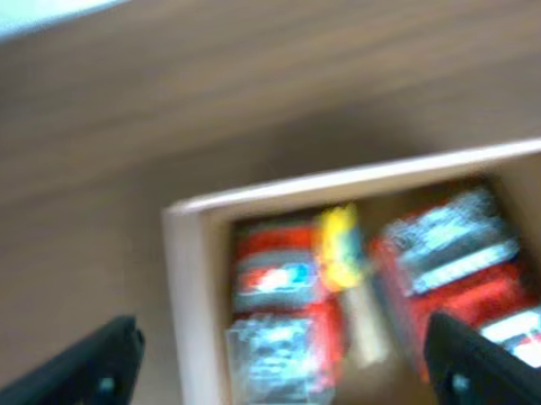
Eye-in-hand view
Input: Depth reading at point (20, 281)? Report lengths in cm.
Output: 31.3 centimetres
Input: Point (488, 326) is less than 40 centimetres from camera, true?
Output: Yes
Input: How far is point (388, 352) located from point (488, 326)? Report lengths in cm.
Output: 9.0 centimetres
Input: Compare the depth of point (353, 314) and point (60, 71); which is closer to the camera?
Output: Point (353, 314)
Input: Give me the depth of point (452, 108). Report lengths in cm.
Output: 26.5 centimetres
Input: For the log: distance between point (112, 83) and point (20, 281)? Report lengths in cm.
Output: 18.4 centimetres
